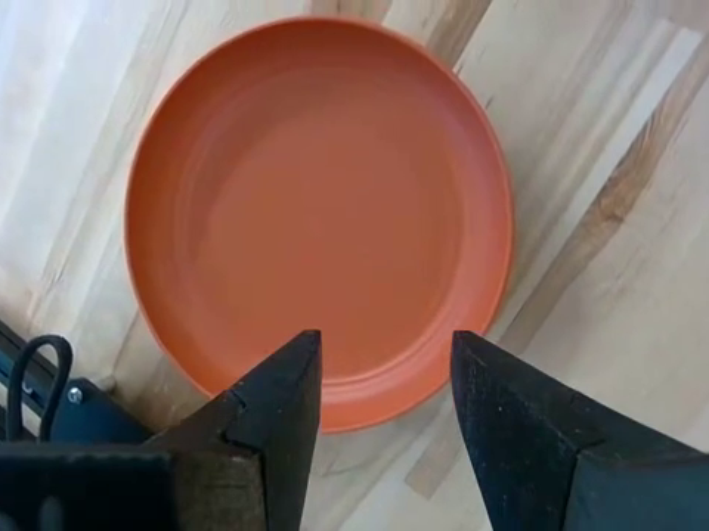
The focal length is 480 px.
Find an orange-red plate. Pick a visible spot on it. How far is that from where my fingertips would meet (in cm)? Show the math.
Where the fingertips would meet: pixel (393, 353), depth ≈ 11.0 cm
Orange-red plate: pixel (315, 214), depth ≈ 25.4 cm
Forward = object depth - fingertip depth = 25.4 - 11.0 = 14.4 cm
Right of the fingertips ≈ -2.8 cm
Down from the fingertips ≈ -4.8 cm
Total distance = sqrt(forward^2 + right^2 + down^2) = sqrt(14.4^2 + (-2.8)^2 + (-4.8)^2) = 15.4 cm
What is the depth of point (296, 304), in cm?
26.0
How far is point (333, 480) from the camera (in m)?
0.27
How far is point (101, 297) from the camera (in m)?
0.31
